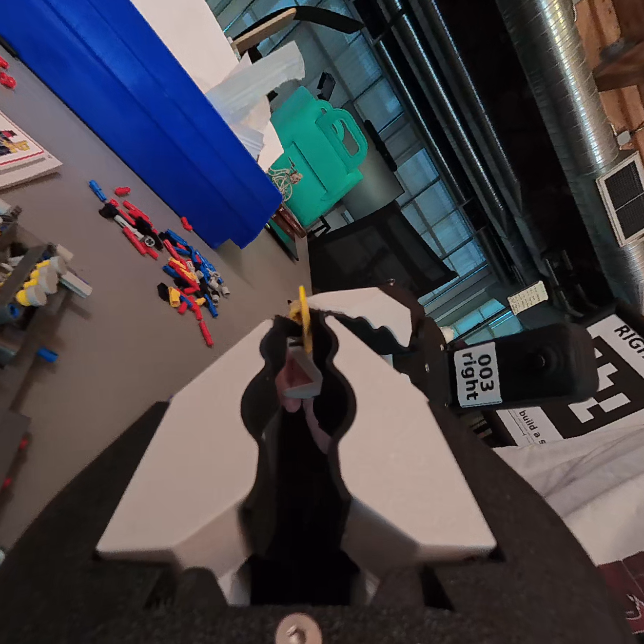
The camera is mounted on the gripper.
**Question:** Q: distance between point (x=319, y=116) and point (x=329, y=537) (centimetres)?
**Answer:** I get 125.9cm.

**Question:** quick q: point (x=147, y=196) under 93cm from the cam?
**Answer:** Yep.

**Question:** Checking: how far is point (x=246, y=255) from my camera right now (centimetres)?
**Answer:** I'd estimate 57.6cm.

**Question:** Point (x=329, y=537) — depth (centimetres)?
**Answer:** About 24.1cm.

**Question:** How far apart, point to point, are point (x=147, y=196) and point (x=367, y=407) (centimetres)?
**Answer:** Roughly 38.3cm in a straight line.

